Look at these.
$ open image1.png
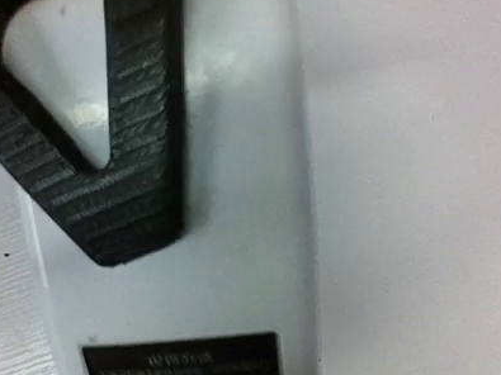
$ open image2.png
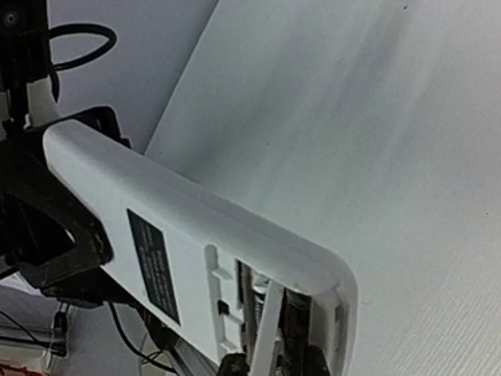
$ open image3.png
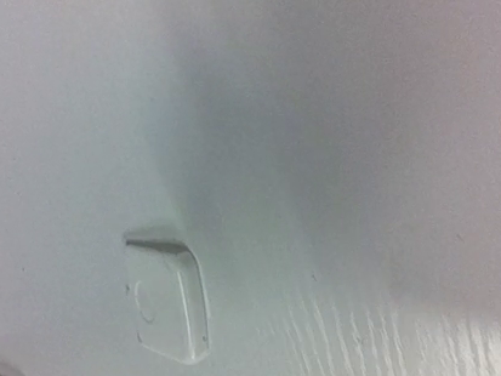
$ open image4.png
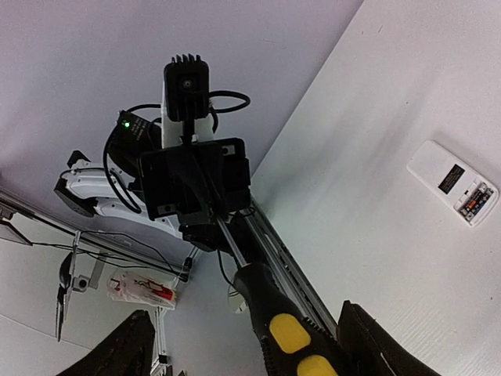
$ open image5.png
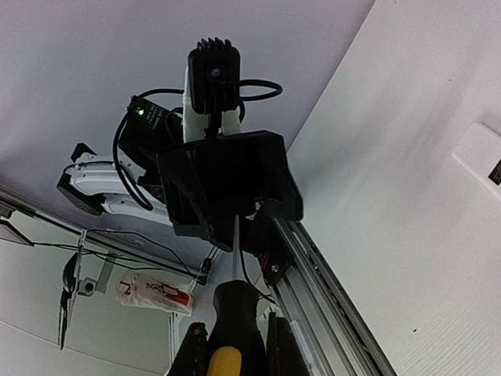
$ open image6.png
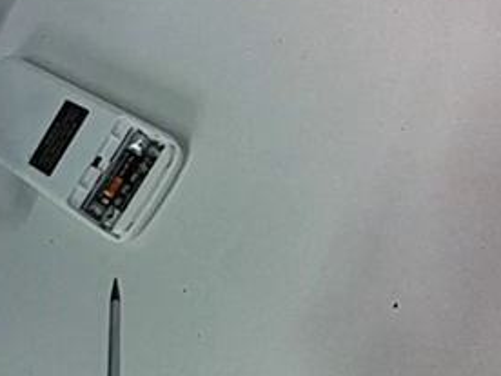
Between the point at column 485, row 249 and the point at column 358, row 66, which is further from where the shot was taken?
point at column 358, row 66
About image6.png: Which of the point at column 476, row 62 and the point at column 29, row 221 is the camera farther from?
point at column 29, row 221
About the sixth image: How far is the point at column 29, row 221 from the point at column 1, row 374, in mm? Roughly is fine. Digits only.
81
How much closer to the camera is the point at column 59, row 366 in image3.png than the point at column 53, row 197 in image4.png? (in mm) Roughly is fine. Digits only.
387
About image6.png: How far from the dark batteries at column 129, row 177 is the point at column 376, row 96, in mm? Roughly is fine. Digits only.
115
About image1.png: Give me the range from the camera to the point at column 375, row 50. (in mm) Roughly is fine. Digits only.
369
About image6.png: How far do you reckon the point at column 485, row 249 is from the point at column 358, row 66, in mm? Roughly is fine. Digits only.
96
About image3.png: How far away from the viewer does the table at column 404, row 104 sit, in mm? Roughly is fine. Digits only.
112
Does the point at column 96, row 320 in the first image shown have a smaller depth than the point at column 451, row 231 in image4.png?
Yes.
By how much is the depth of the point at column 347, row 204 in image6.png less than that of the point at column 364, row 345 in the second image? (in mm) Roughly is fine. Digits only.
93
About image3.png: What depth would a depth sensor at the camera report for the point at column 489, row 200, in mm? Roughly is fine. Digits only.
106
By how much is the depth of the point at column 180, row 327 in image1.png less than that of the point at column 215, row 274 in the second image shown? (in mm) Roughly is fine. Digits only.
35
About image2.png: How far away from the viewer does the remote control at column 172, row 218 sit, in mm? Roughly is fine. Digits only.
117
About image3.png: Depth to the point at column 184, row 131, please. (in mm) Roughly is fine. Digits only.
146
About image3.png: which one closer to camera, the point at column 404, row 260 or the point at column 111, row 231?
point at column 404, row 260
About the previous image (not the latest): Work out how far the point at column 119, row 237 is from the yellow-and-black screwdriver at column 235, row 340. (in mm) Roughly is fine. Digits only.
735
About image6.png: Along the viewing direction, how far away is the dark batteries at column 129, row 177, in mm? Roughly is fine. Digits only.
276
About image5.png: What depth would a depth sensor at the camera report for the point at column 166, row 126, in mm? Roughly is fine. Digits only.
293
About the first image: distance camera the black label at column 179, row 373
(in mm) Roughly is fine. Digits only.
79
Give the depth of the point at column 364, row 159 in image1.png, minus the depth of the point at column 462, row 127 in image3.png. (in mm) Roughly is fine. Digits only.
232
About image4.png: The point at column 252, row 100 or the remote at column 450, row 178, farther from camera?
point at column 252, row 100
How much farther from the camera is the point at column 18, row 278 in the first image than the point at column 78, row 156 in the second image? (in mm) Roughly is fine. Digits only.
116
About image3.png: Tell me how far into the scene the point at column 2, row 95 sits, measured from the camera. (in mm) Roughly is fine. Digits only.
194
